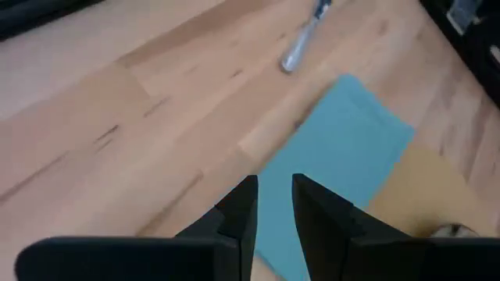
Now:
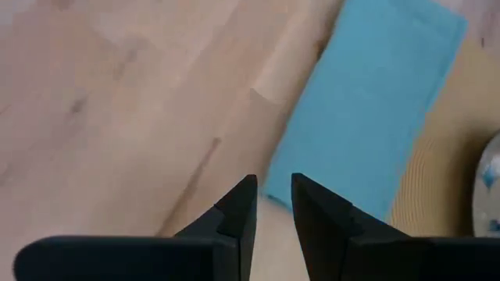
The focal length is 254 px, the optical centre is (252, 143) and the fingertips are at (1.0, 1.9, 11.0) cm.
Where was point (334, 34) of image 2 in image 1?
[311, 114]
